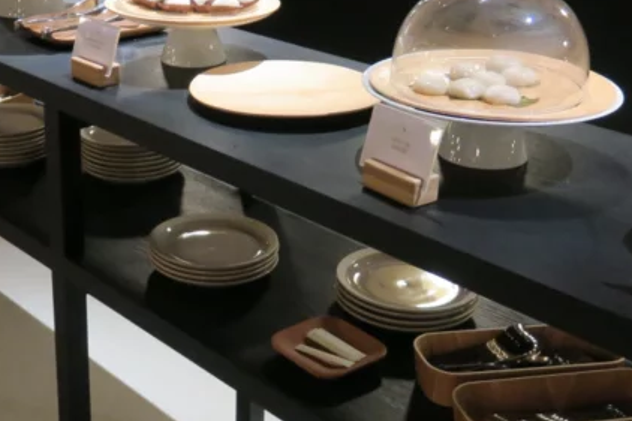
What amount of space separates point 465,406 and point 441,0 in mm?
576

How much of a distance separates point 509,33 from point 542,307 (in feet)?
1.83

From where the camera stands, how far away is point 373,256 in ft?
5.59

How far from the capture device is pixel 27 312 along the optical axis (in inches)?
109

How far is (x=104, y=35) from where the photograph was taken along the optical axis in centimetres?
161

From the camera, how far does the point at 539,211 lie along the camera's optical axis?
126 centimetres

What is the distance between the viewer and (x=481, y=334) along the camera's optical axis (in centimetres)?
150

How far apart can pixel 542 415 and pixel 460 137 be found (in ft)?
1.18

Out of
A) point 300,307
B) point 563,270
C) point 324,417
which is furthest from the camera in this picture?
point 300,307

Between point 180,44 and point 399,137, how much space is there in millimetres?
645

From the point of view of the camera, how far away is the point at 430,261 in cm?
117

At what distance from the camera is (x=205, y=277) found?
1.63 meters

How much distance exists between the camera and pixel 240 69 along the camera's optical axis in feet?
5.54

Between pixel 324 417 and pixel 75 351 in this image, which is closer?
pixel 324 417

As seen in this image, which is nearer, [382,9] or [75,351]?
[75,351]

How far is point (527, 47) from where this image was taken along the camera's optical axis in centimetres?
152

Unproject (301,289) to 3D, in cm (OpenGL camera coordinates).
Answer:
(-3, -12, -168)

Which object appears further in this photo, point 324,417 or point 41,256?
point 41,256

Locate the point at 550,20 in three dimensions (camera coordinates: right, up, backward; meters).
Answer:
(0.32, 0.27, -1.53)

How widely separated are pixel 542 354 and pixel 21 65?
3.09 feet

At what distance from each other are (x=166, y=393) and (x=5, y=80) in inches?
38.6

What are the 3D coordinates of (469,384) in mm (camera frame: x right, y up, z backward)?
(185, -213, -1366)

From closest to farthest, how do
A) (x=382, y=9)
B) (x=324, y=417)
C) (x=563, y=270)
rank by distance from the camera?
(x=563, y=270), (x=324, y=417), (x=382, y=9)
